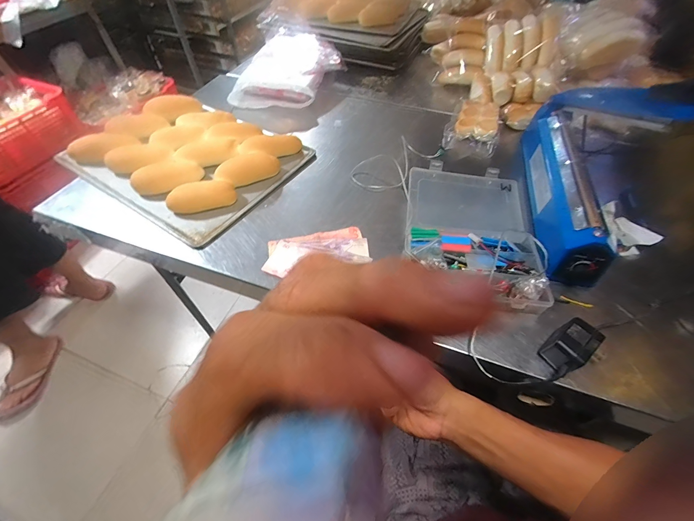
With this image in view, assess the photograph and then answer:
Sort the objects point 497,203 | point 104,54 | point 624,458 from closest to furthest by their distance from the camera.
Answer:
point 624,458, point 497,203, point 104,54

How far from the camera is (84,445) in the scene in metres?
0.968

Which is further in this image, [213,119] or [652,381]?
[213,119]

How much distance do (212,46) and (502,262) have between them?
257.1 cm

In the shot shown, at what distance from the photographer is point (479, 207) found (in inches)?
21.82

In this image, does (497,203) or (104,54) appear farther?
(104,54)

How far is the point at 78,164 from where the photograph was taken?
64.7cm

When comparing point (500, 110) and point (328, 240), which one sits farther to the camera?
point (500, 110)

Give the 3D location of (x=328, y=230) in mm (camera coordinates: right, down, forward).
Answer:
(-33, -53, 557)

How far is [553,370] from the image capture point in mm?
396

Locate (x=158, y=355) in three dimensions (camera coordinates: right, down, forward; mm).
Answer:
(-695, 352, 1156)

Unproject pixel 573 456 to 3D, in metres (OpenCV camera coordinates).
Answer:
(0.230, 0.199, 0.318)

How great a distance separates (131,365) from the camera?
1.129 meters

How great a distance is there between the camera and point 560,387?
39.0 cm

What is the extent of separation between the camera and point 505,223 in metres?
0.539

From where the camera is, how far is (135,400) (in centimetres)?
105.1

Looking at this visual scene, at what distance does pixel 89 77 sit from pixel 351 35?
5.107 ft

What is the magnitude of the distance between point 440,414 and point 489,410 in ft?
0.181

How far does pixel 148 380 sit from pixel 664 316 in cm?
136.4

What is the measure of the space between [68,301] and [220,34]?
6.368 feet

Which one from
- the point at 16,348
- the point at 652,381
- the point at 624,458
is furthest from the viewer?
the point at 16,348

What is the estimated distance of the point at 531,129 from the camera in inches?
27.61

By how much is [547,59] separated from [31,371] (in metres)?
1.862
